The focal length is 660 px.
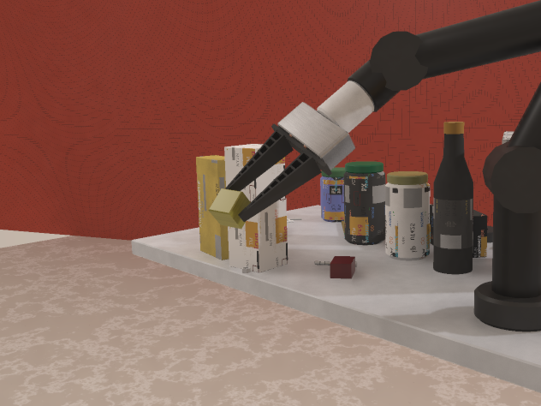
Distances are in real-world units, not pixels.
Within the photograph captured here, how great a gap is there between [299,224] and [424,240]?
380 millimetres

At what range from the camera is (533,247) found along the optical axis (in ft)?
2.495

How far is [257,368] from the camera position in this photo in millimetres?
2829

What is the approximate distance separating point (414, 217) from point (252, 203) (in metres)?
0.353

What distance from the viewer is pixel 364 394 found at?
255.1 centimetres

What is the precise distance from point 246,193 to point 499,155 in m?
0.419

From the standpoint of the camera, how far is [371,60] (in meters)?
0.850

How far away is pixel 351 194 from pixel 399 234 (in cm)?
14.9

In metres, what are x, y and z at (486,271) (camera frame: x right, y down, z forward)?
(0.336, 0.106, 1.011)

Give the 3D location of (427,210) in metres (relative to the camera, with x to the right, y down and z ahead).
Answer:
(0.261, 0.012, 1.081)

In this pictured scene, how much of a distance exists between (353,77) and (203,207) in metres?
0.428

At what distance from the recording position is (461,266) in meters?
0.998

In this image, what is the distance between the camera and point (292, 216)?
1508 millimetres

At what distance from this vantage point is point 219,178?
111.2 cm

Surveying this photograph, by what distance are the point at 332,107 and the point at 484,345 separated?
346 millimetres

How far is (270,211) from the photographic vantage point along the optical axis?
3.455 ft

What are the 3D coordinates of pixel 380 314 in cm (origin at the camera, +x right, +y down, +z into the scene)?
(14.0, 14.2, 83.5)

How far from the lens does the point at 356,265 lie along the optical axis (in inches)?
41.32
